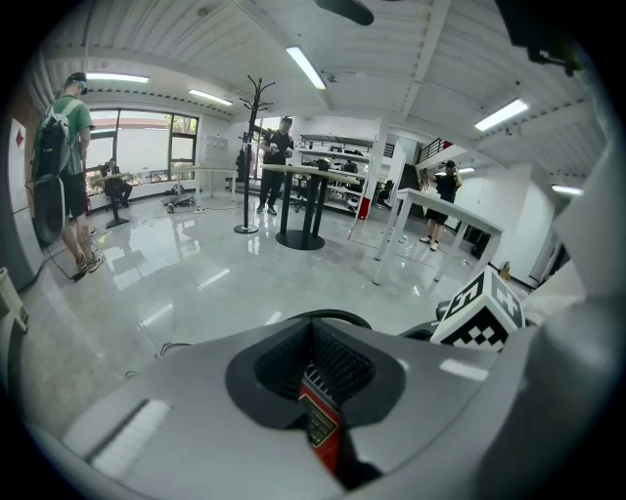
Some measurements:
**Question:** camera to the surface at (413, 251) distance pls
No need to be exact. Tell me briefly.
**Answer:** About 201 cm.

**Question:** camera to the coat stand near (248, 145) distance pls
No need to be exact. Tell me briefly.
**Answer:** About 125 cm.

**Question:** camera to the surface at (322, 195) distance pls
No need to be exact. Tell me briefly.
**Answer:** About 159 cm.

**Question:** camera to the surface at (380, 291) distance pls
No need to be exact. Tell me briefly.
**Answer:** About 104 cm.

